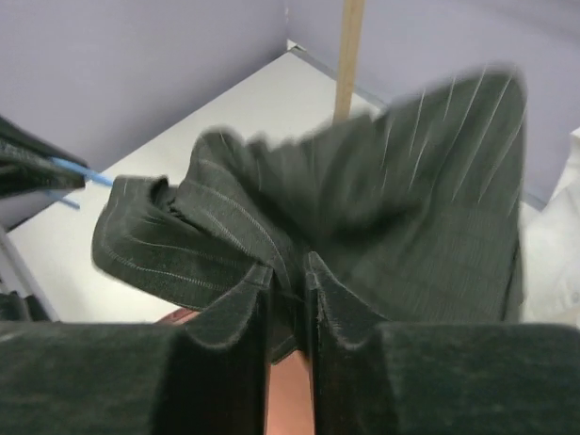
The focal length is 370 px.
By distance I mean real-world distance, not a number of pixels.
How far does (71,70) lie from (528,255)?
75.4 cm

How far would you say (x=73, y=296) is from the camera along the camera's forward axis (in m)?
0.60

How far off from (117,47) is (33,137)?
1.660ft

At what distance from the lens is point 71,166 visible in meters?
0.23

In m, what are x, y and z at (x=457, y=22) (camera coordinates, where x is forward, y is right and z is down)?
(0.591, 0.270, -0.316)

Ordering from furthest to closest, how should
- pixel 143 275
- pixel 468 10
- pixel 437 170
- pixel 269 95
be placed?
pixel 269 95
pixel 468 10
pixel 437 170
pixel 143 275

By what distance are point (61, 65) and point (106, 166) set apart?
227 mm

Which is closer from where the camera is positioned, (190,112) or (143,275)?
(143,275)

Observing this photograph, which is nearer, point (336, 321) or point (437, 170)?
point (336, 321)

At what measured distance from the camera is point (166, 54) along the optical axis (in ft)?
2.35

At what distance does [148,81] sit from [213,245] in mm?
662

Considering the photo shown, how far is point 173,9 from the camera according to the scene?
0.67m

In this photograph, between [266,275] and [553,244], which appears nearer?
[266,275]

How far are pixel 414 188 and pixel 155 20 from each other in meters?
0.64

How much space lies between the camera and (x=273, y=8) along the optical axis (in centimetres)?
83.0

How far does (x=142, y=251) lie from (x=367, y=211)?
0.12 m

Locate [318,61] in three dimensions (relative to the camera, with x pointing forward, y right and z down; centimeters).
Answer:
(87.7, 6.8, -37.0)

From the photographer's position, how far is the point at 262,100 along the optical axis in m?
0.81

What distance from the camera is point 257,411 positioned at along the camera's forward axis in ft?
0.24

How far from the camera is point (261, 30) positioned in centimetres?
84.4

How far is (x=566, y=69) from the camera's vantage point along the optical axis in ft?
1.69

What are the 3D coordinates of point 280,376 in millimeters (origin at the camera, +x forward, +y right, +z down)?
(517, -14, 224)

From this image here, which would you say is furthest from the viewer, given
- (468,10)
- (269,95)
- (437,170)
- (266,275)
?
(269,95)
